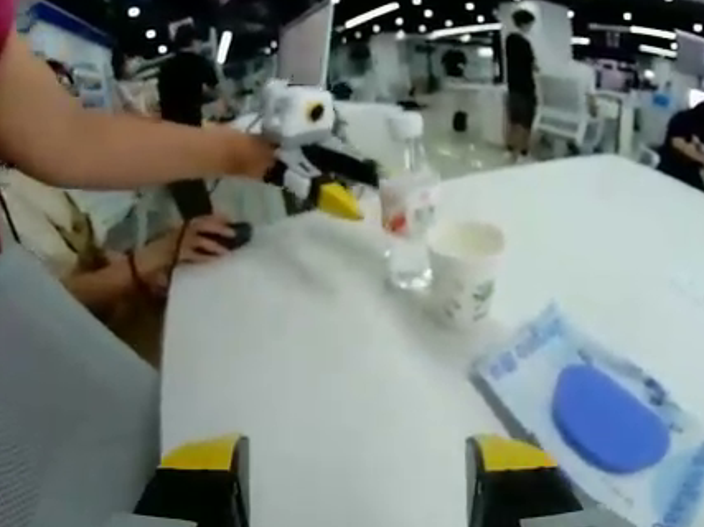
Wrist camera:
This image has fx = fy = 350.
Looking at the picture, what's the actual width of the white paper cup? approximately 53 mm
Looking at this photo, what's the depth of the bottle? approximately 311 mm
